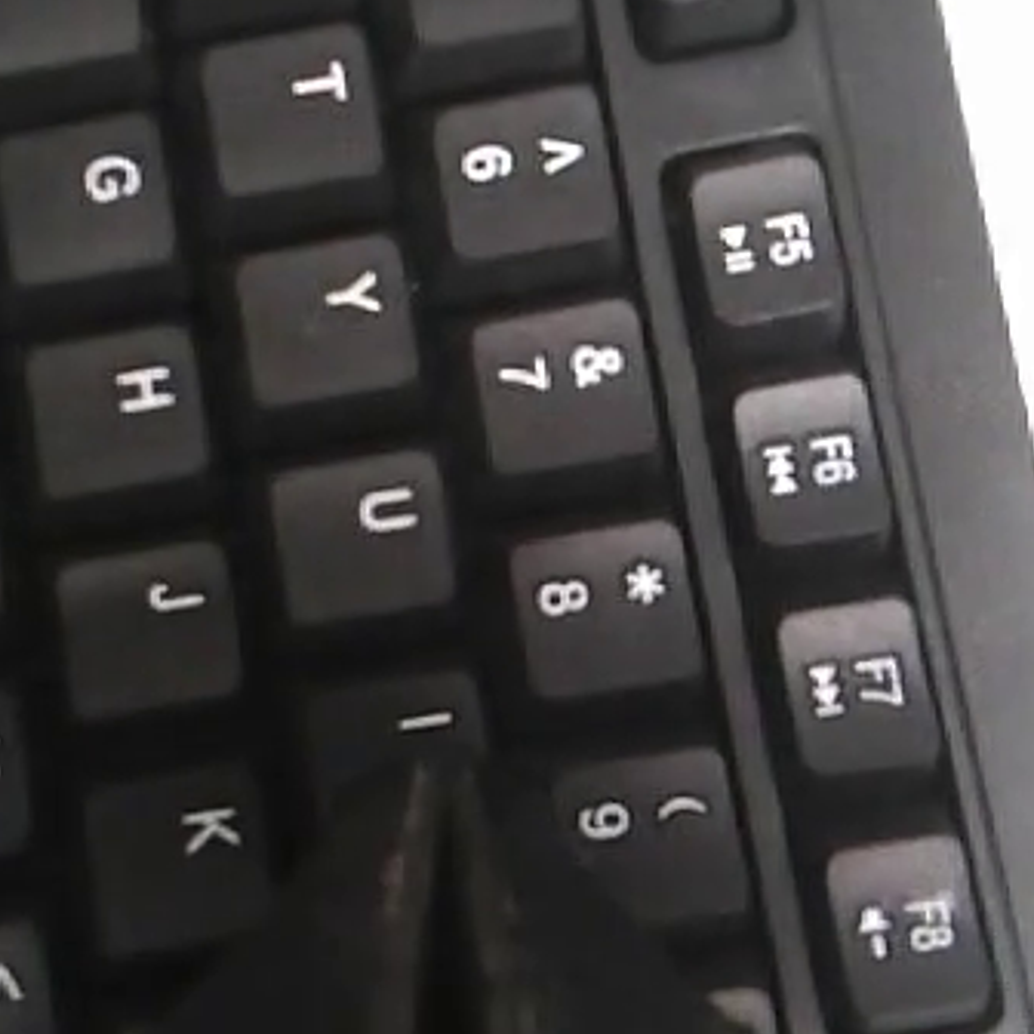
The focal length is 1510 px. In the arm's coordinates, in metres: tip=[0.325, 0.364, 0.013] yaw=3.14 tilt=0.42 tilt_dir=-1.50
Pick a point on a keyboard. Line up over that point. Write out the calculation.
Keyboard: pixel (213, 336)
Spot straight below the gripper: (445, 940)
Offset right in the image ≈ -0.021 m
Offset up in the image ≈ 0.051 m
Image right, in the arm's axes = (cos(yaw), sin(yaw)) = (cos(3.14), sin(3.14)) = (-1.000, 0.002)
Image up, in the arm's axes = (-sin(yaw), cos(yaw)) = (-0.002, -1.000)
Move = offset right × image right + offset up × image up = -0.021 × (-1.000, 0.002) + 0.051 × (-0.002, -1.000) = (0.021, -0.051) m
Target = tip + move = (0.325, 0.364) + (0.021, -0.051) = (0.346, 0.313) m
Length of the move = √(0.021² + (-0.051)²) = 0.055 m
Already lined up (within 0.02 m)? 0.055 ≥ 0.02, so no
